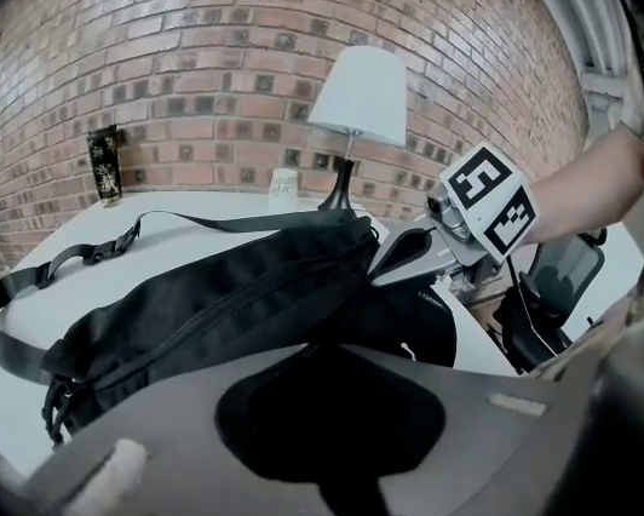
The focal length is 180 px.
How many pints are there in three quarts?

Six pints

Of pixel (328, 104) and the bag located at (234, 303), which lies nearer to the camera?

The bag located at (234, 303).

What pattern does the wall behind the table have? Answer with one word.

Brick

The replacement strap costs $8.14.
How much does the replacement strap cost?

The replacement strap costs $8.14.

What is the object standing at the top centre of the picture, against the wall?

A table lamp

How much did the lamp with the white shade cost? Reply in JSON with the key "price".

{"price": "can't tell from the photo"}

